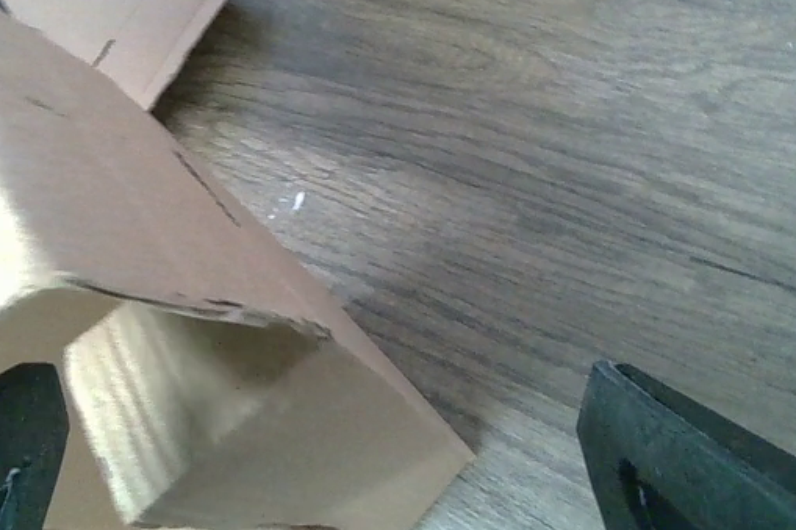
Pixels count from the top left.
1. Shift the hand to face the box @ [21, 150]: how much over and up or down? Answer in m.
left: 0.042 metres, up: 0.039 metres
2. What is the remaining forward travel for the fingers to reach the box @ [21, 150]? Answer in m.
0.006 metres
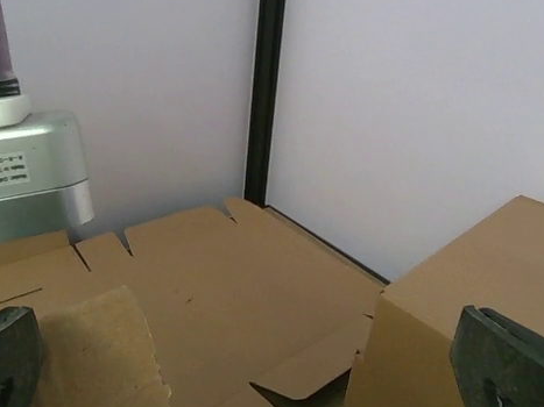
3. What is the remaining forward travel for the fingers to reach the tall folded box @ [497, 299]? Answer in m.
0.168 metres
